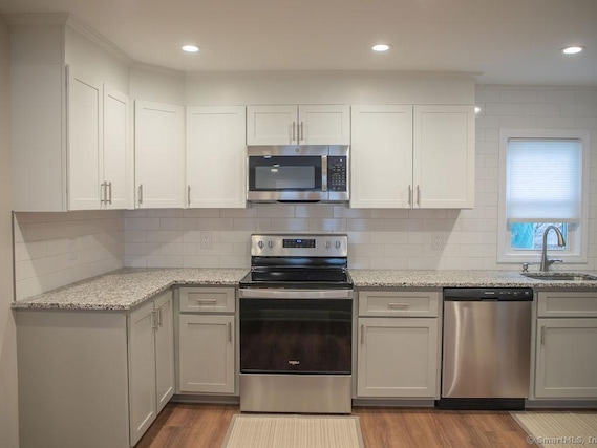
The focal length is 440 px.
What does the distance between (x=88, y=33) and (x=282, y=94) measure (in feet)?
4.29

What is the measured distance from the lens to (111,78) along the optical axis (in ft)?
9.13

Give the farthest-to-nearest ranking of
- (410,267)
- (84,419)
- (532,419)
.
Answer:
(410,267)
(532,419)
(84,419)

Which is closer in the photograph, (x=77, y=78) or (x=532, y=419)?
(x=77, y=78)

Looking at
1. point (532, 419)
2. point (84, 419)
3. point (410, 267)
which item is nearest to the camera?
point (84, 419)

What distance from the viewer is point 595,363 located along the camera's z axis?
2.99 m

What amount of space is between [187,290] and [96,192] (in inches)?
34.7

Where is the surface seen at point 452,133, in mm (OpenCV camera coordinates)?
(1131, -662, 3202)

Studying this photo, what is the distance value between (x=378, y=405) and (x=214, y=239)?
1.77 metres

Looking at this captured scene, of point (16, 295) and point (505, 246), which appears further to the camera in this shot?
point (505, 246)

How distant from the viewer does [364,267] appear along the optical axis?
3.53m

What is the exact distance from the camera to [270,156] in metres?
3.16

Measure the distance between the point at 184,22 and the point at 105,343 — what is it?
1.74 m

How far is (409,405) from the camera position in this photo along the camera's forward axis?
3062 millimetres

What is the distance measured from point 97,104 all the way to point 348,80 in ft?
5.61

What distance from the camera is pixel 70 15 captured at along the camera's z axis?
7.44 ft

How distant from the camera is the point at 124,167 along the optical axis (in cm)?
294

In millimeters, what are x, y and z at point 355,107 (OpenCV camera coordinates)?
(414, -852, 3197)

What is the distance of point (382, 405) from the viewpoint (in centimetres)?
307

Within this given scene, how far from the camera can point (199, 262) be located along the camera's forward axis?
3.59m

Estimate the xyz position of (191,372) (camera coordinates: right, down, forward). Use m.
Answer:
(-0.74, 1.03, 3.02)

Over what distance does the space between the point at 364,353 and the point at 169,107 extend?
7.29ft

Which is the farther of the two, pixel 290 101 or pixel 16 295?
pixel 290 101
